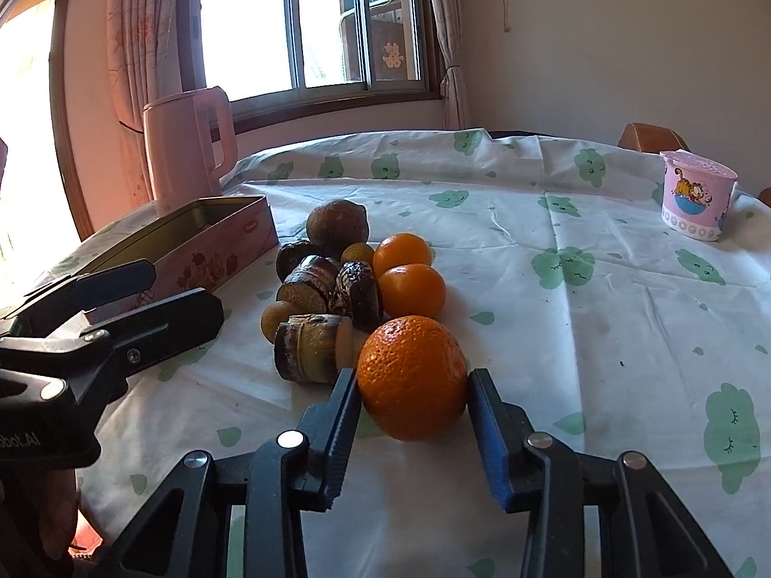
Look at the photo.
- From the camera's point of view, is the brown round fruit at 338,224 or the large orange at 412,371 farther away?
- The brown round fruit.
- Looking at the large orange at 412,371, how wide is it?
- 3.6 cm.
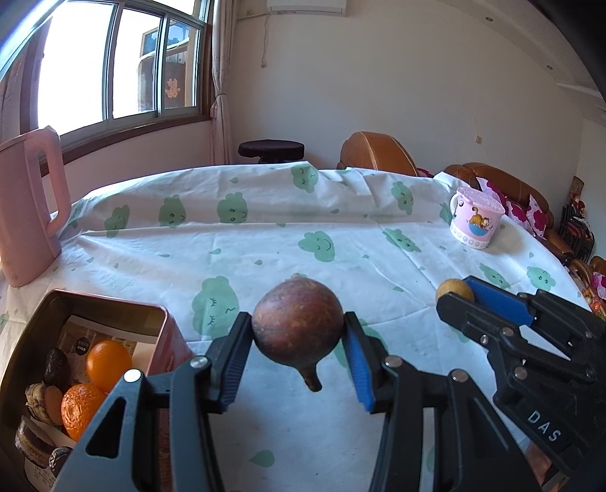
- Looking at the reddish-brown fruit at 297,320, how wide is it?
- 4.1 cm.
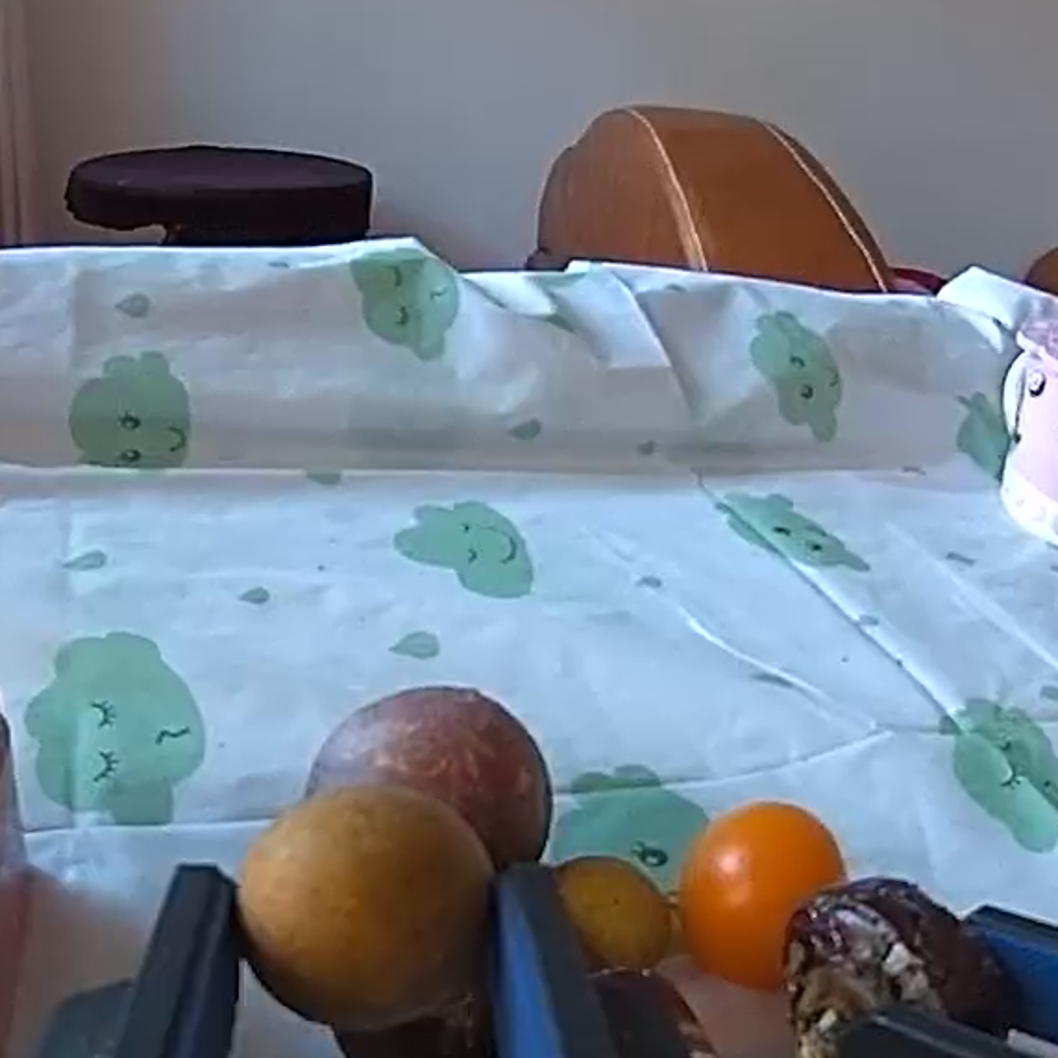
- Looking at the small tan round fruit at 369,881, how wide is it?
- 2.5 cm.
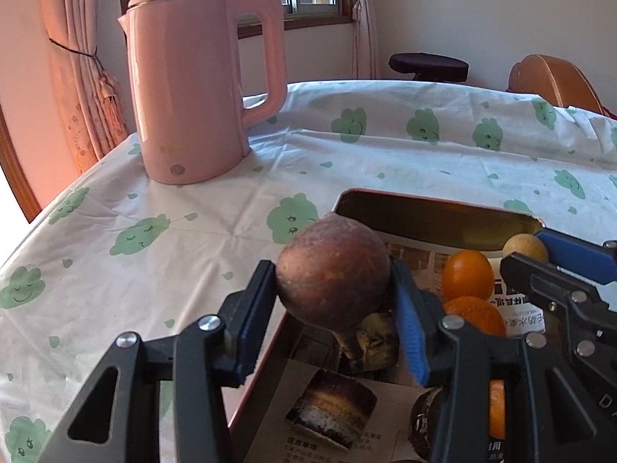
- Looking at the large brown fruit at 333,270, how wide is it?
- 4.4 cm.
